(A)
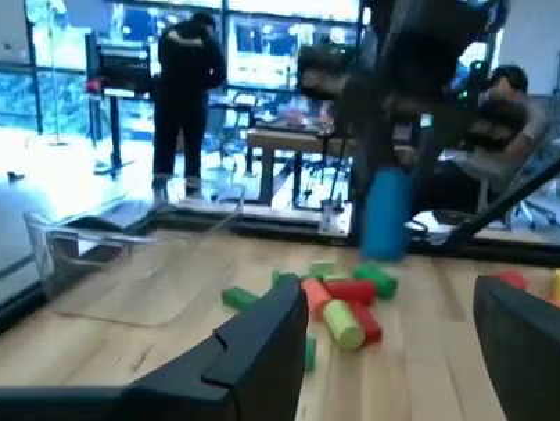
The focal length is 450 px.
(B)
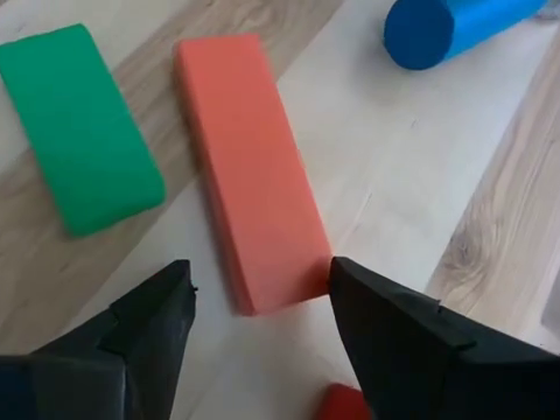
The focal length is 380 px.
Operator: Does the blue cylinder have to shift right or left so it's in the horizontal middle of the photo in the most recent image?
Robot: left
